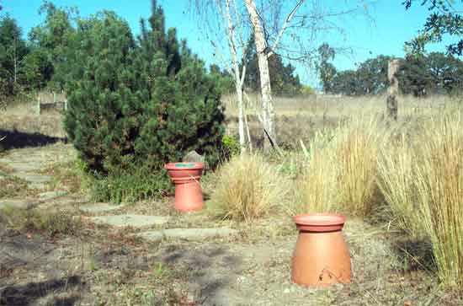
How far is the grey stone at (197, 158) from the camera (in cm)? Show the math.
Edges: (184, 156), (208, 168)
Physical span ≈ 37.8 cm
Span in the image = √((208 − 184)² + (168 − 156)²) = 27 px
Focal length ≈ 520 px
Distance from the camera = focal length × physical span ÷ span in the image = 520 × 37.8 ÷ 27 = 728.0 cm
